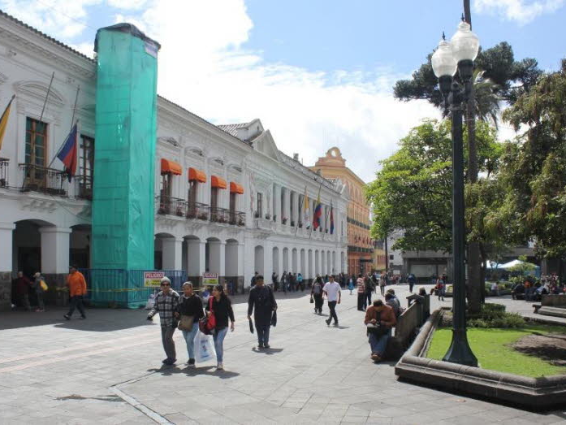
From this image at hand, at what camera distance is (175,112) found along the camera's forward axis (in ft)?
89.6

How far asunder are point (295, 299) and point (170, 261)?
7046mm

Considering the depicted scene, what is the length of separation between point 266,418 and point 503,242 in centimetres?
685

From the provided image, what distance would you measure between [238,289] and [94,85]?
53.8ft

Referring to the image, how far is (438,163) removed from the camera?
87.3 ft

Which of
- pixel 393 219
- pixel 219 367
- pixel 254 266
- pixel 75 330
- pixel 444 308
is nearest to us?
pixel 219 367

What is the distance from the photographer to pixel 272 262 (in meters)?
41.8

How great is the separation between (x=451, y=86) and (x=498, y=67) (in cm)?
1996

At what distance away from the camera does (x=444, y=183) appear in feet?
86.3

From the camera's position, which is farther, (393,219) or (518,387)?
(393,219)

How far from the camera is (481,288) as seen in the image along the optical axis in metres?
20.7

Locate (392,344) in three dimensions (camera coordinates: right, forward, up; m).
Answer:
(2.05, 11.10, -2.46)

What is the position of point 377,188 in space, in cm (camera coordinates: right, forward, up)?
(461, 2903, 115)

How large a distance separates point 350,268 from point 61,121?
5182 cm

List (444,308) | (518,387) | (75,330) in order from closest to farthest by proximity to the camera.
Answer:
(518,387)
(75,330)
(444,308)

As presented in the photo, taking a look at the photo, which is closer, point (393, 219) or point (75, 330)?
point (75, 330)

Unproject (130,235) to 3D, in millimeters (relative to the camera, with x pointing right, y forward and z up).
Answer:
(-5631, 21887, -839)

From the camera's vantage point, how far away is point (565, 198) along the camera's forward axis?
9.14 metres

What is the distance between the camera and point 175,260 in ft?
92.3

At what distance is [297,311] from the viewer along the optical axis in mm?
22391

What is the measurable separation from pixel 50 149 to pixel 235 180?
50.8 feet

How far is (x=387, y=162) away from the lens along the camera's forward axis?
28.8 metres

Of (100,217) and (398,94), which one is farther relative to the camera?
(398,94)
